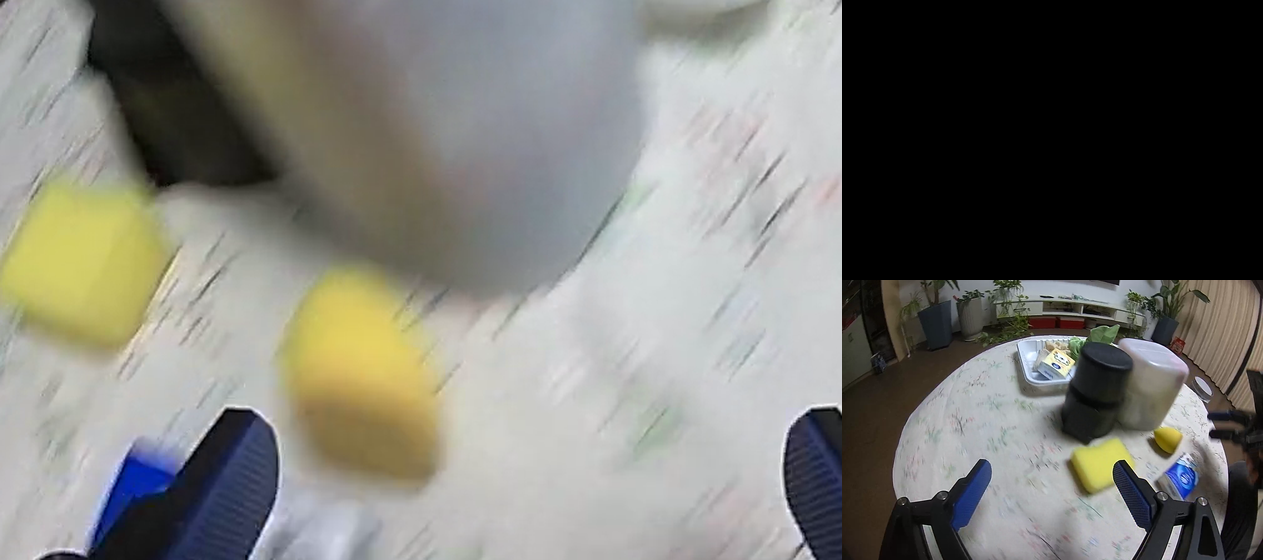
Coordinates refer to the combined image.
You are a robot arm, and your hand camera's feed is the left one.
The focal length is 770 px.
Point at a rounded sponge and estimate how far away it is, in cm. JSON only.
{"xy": [360, 380], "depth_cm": 16.9}
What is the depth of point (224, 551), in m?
0.090
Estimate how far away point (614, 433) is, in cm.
18.6
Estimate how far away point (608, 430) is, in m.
0.188
